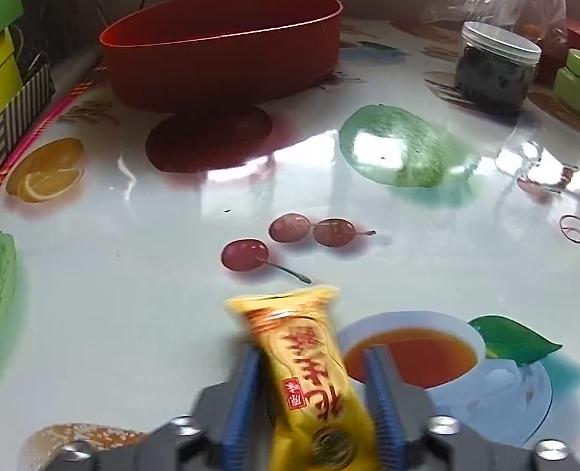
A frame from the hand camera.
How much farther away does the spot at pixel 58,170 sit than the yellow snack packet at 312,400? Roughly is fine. Seen from the camera, the spot at pixel 58,170 lies further off than the yellow snack packet at 312,400 by about 12 centimeters.
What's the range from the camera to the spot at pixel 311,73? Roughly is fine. The spot at pixel 311,73 has a depth from the camera of 26 centimeters.
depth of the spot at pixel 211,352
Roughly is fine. The scene depth at the spot at pixel 211,352 is 13 centimeters.
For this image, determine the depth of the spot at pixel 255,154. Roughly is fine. In this image, the depth of the spot at pixel 255,154 is roughly 21 centimeters.
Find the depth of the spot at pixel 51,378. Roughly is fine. Seen from the camera, the spot at pixel 51,378 lies at a depth of 12 centimeters.
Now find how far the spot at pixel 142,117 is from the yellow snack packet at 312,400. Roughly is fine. The distance of the yellow snack packet at 312,400 from the spot at pixel 142,117 is about 24 centimeters.
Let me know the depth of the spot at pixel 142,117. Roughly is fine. In camera coordinates, the spot at pixel 142,117 has a depth of 25 centimeters.
